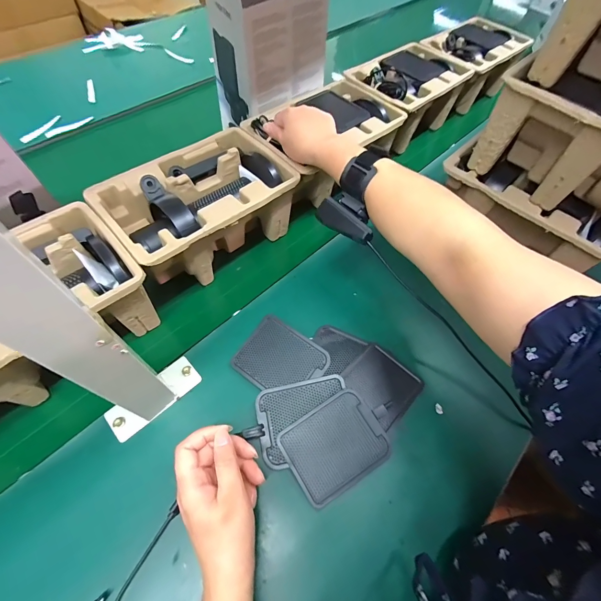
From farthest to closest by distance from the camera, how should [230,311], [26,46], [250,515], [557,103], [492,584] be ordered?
[26,46] → [230,311] → [557,103] → [250,515] → [492,584]

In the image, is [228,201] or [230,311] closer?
[228,201]

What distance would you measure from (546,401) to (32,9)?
201.0 centimetres

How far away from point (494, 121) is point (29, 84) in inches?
34.74

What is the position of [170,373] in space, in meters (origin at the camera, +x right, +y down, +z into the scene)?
(-0.152, 0.085, 0.369)

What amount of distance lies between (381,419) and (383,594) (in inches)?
5.75

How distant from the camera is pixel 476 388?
0.382m

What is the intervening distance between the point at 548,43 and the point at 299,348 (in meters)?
0.395

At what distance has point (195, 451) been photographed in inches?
11.41

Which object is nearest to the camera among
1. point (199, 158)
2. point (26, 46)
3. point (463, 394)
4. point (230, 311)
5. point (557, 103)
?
point (557, 103)

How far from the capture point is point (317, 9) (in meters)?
0.447

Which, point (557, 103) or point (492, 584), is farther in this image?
point (557, 103)

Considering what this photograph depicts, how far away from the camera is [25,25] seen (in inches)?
49.34

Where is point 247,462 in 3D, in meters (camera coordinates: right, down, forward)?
(-0.051, 0.155, 0.303)

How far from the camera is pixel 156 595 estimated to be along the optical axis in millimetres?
274

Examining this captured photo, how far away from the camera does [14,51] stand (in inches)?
49.54

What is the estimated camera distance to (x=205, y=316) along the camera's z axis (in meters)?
0.469

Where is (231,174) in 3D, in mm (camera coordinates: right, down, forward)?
(-98, -178, 447)

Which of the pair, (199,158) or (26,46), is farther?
(26,46)

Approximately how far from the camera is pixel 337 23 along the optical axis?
178.6 cm

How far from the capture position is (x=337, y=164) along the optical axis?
359mm

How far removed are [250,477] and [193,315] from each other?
241 mm

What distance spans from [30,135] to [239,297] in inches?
19.80
